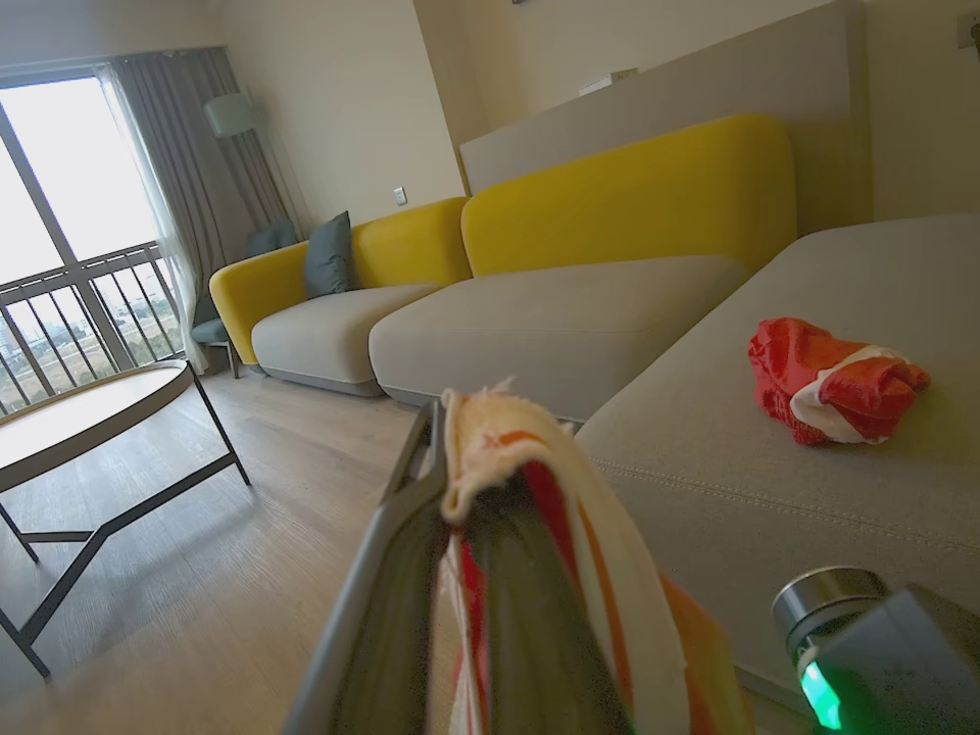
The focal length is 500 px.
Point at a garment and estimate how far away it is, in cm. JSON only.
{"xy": [838, 386], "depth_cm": 40.6}
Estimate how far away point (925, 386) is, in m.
0.484
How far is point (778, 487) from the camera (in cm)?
47.1
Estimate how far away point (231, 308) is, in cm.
255.6
